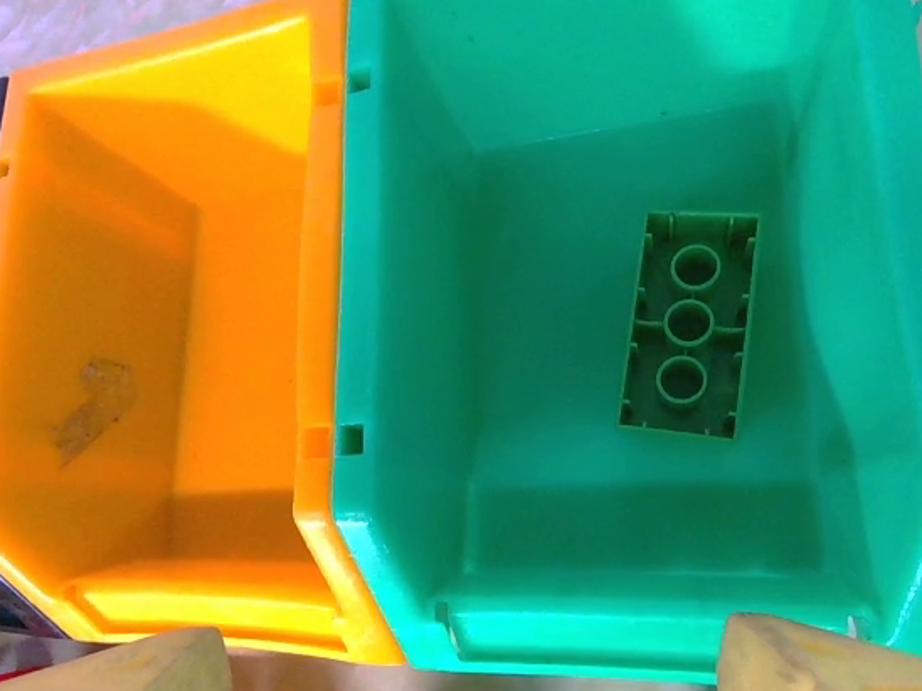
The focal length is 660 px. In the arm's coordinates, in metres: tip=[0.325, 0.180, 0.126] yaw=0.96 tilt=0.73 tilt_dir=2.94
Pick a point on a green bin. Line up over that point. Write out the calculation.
Green bin: at (423, 328)
Where the gripper would land: (569, 609)
Gap right in the picture ≈ -0.034 m
Gap up in the picture ≈ 0.073 m
Picture right, in the arm's axes = (cos(yaw), sin(yaw)) = (cos(0.96), sin(0.96)) = (0.574, 0.819)
Picture up, in the arm's axes = (-sin(yaw), cos(yaw)) = (-0.819, 0.574)
Move = gap right * picture right + gap up * picture up = -0.034 * (0.574, 0.819) + 0.073 * (-0.819, 0.574) = (-0.079, 0.014) m
Target = tip + move = (0.325, 0.180) + (-0.079, 0.014) = (0.246, 0.194) m
Distance to move = sqrt((-0.079)^2 + 0.014^2) = 0.080 m
Lined up before moving (within 0.02 m)? 0.080 >= 0.02, so no
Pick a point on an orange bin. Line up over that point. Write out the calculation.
Orange bin: at (120, 295)
Where the gripper would land: (569, 609)
Gap right in the picture ≈ -0.155 m
Gap up in the picture ≈ 0.105 m
Picture right, in the arm's axes = (cos(yaw), sin(yaw)) = (cos(0.96), sin(0.96)) = (0.574, 0.819)
Picture up, in the arm's axes = (-sin(yaw), cos(yaw)) = (-0.819, 0.574)
Move = gap right * picture right + gap up * picture up = -0.155 * (0.574, 0.819) + 0.105 * (-0.819, 0.574) = (-0.175, -0.067) m
Target = tip + move = (0.325, 0.180) + (-0.175, -0.067) = (0.150, 0.113) m
Distance to move = sqrt((-0.175)^2 + (-0.067)^2) = 0.187 m
Lined up before moving (within 0.02 m)? 0.187 >= 0.02, so no
